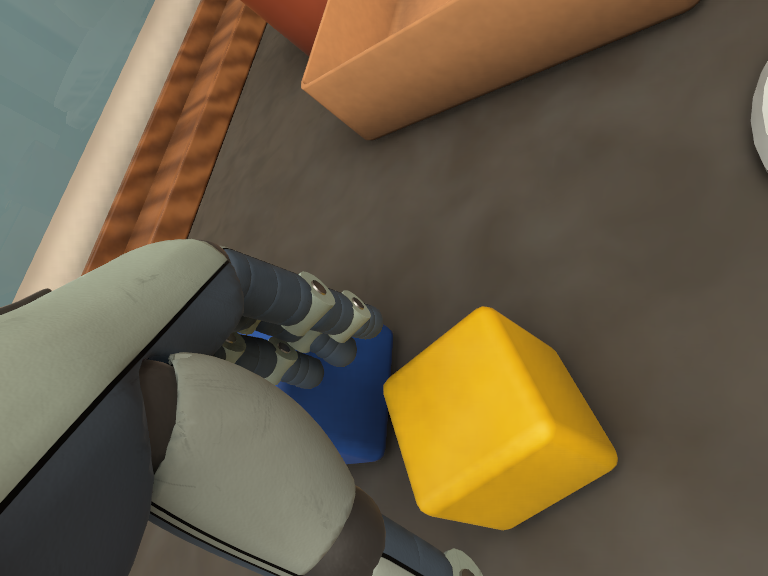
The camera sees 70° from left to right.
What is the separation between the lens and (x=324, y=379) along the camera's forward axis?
223 mm

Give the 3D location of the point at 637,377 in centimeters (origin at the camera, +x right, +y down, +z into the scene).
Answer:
(8.4, 3.0, 18.1)

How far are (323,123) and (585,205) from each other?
0.247 metres

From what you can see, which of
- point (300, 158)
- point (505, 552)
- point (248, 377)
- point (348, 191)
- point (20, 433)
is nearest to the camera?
point (20, 433)

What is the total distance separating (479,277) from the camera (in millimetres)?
246

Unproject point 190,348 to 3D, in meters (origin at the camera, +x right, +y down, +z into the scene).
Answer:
(-0.032, 0.010, 0.091)

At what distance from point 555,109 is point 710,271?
0.367 ft

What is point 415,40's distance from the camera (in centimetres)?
26.6

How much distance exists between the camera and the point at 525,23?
0.244m

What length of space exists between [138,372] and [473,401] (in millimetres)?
108

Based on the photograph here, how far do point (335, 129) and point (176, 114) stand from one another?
41.3 cm

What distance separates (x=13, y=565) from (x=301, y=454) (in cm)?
3.8

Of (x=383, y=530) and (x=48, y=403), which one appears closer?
(x=48, y=403)

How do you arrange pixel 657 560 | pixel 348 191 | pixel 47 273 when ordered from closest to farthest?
pixel 657 560
pixel 348 191
pixel 47 273

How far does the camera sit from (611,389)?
0.186m

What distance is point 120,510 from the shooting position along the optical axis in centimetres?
6.4

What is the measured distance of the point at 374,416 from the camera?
0.784ft

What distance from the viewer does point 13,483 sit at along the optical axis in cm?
5.4

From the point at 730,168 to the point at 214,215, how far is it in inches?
15.98

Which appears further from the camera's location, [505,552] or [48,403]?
[505,552]

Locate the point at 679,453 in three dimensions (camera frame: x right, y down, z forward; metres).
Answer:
(0.089, 0.050, 0.164)

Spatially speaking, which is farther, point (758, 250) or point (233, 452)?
point (758, 250)

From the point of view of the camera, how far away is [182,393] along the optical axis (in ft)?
0.248
